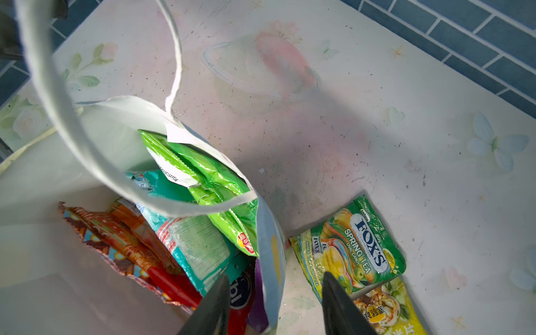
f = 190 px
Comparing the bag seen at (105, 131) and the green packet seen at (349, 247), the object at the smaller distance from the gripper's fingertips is the bag.
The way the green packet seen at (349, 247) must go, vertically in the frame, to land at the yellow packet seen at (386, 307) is down.
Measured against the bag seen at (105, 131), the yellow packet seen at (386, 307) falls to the right in the image.
